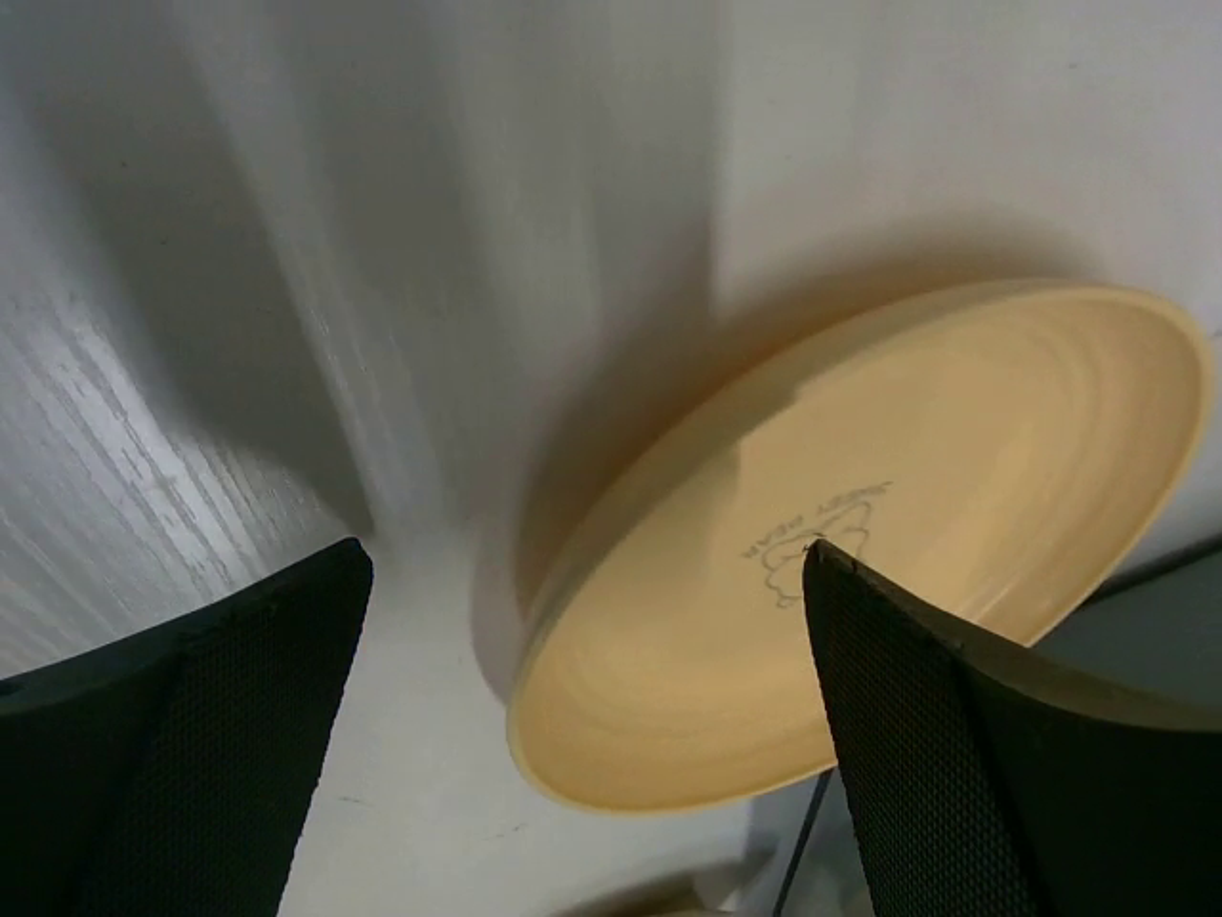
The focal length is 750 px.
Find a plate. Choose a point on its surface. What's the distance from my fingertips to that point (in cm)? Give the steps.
Where the fingertips would meet: at (580, 549), depth: about 14.9 cm
Plate: at (986, 440), depth: about 20.0 cm
Forward = object depth - fingertip depth = 20.0 - 14.9 = 5.1 cm
Right of the fingertips: about 10.7 cm
Down from the fingertips: about -2.3 cm
Total distance = sqrt(forward^2 + right^2 + down^2) = sqrt(5.1^2 + 10.7^2 + (-2.3)^2) = 12.1 cm
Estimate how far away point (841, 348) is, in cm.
13.5
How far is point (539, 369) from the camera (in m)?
0.138
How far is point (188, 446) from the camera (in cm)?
12.4
